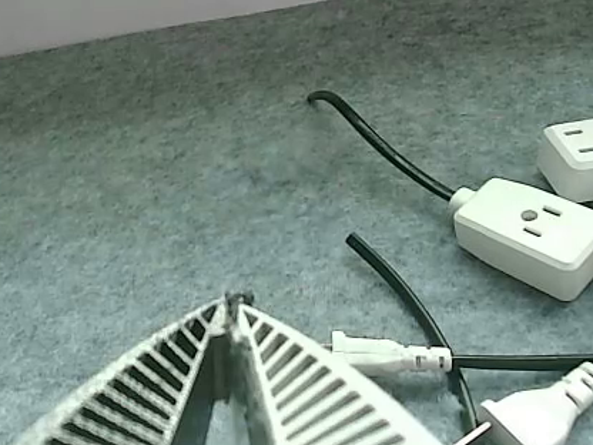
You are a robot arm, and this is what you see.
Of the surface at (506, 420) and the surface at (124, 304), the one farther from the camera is the surface at (124, 304).
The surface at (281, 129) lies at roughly 342mm from the camera.
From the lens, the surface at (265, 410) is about 103mm away.
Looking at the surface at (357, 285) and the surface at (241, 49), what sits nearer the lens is the surface at (357, 285).
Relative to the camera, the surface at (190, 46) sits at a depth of 433mm.
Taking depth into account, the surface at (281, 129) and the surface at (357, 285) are 119mm apart.
